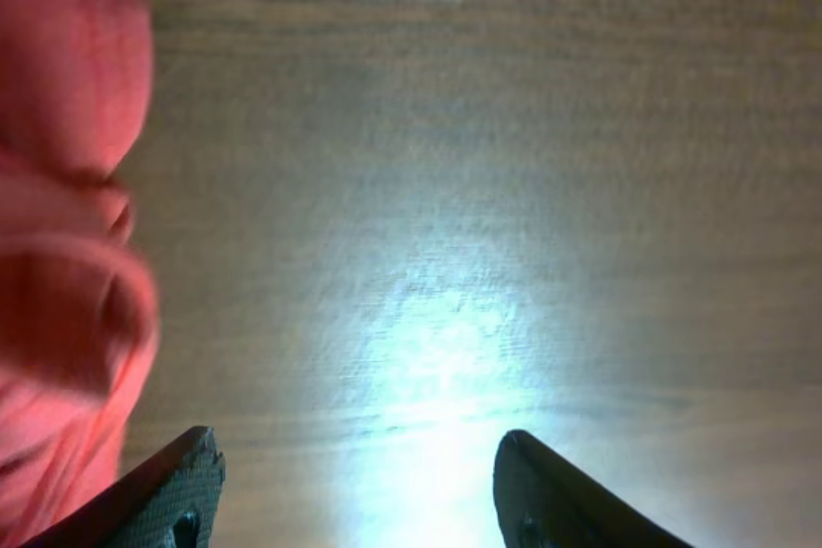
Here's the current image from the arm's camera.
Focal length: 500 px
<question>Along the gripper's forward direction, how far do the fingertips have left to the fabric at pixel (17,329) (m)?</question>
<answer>roughly 0.037 meters</answer>
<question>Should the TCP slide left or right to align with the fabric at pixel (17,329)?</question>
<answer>left</answer>
